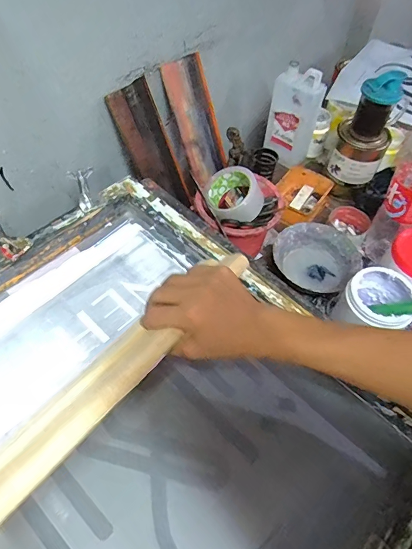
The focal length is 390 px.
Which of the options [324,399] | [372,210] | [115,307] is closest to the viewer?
[324,399]

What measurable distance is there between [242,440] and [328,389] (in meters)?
0.12

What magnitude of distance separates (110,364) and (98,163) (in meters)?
0.46

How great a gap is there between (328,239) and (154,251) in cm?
35.7

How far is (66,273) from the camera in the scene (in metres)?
0.54

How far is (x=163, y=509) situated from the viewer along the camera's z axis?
395 millimetres

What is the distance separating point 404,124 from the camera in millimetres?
850

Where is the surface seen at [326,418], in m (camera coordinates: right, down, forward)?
(0.140, 0.167, 0.455)

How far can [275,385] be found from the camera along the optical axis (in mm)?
471

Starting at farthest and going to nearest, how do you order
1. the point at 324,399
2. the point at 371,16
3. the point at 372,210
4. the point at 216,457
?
1. the point at 371,16
2. the point at 372,210
3. the point at 324,399
4. the point at 216,457

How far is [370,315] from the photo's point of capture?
0.55m

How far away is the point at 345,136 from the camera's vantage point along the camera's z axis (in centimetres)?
79.1

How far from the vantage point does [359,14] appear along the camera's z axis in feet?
3.40

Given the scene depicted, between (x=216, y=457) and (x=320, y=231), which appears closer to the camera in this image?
(x=216, y=457)

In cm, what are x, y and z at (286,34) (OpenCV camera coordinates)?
(21.1, -63.0, 103.3)

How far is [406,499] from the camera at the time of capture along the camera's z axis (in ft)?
1.26

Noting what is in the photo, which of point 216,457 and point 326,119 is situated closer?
point 216,457

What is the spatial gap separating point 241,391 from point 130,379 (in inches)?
6.40

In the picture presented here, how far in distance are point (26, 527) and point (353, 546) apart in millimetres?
312

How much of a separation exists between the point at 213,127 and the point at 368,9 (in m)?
0.61

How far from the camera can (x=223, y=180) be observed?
71.1 cm

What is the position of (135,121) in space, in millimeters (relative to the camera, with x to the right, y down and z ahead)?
(-120, -259, 666)
